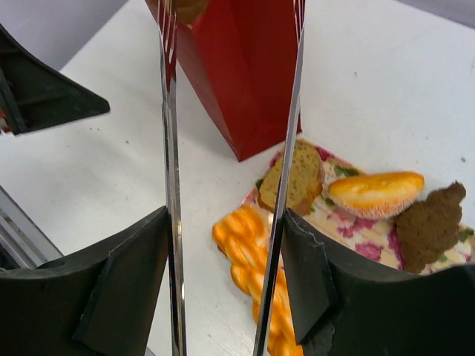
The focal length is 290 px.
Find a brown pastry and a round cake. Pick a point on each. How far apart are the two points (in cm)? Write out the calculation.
Brown pastry: at (430, 223), depth ≈ 34.0 cm
Round cake: at (375, 193), depth ≈ 35.5 cm
Offset across the image ≈ 6.9 cm
Depth offset = 35.5 - 34.0 = 1.5 cm
Distance = √(offset across the image² + depth offset²) = √(6.9² + 1.5²) = 7.1 cm
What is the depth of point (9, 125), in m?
0.232
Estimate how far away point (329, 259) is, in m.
0.083
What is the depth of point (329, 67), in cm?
49.4
